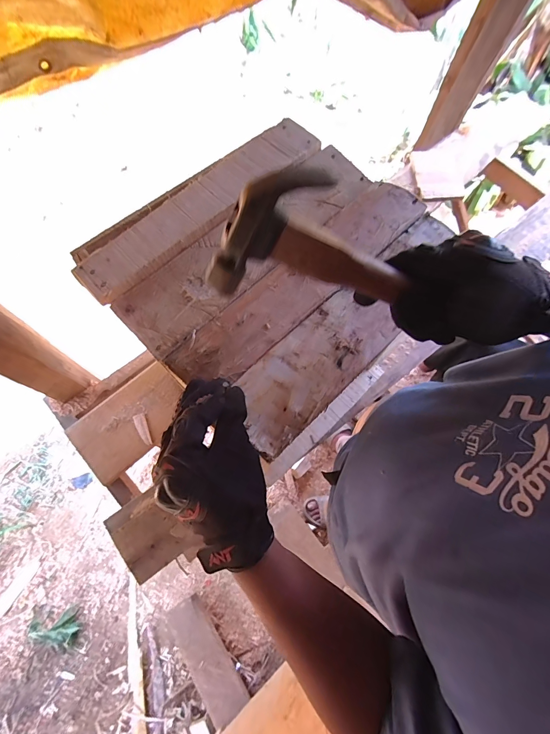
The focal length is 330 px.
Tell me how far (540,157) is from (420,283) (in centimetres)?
194.9

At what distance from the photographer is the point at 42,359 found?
664 mm

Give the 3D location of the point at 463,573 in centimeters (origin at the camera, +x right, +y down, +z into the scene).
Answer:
(12.1, 13.3, 21.1)

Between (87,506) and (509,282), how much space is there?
1.837 m

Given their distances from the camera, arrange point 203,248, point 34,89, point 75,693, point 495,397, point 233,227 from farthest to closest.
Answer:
point 75,693 > point 34,89 > point 203,248 > point 495,397 > point 233,227

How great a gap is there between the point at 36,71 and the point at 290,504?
1.431 m

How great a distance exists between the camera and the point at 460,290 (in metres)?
0.253

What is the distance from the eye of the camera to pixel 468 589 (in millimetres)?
204

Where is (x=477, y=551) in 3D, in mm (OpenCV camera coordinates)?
(130, 118, 209)

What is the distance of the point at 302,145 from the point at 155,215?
24.2 cm

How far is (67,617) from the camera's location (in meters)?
1.263

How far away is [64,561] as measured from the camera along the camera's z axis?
1401 mm

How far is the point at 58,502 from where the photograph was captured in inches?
62.43

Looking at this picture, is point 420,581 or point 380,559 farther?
point 380,559

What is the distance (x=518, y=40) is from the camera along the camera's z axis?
1646 mm

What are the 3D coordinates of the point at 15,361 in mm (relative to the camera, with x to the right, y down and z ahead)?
(-478, -10, 602)

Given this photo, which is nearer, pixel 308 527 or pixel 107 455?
pixel 107 455

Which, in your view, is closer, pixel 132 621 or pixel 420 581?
pixel 420 581

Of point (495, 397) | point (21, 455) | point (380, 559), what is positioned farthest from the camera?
point (21, 455)

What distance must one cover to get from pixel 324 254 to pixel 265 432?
191mm

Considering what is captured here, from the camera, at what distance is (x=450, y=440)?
0.977ft

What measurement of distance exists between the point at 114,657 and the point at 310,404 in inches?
56.89

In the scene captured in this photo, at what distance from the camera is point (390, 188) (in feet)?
1.417
